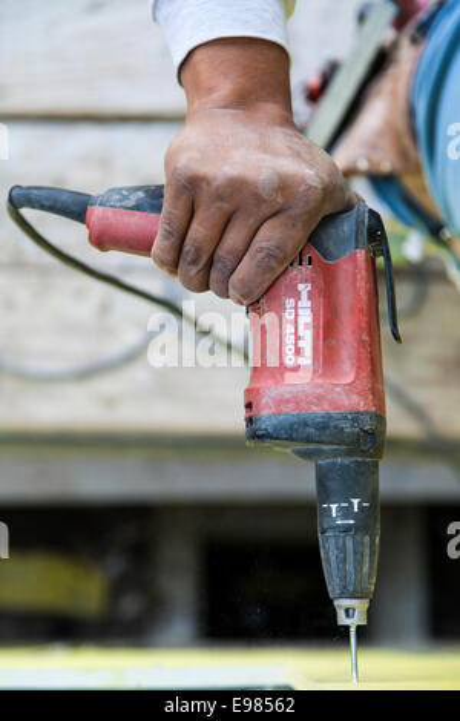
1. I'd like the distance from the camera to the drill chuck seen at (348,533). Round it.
It's 76 centimetres away.
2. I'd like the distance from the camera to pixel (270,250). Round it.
It's 76 centimetres away.
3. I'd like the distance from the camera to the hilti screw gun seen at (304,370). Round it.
It's 78 centimetres away.
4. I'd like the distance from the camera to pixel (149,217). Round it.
It's 81 centimetres away.
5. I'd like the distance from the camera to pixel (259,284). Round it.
It's 77 centimetres away.
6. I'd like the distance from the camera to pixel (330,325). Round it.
It's 78 centimetres away.
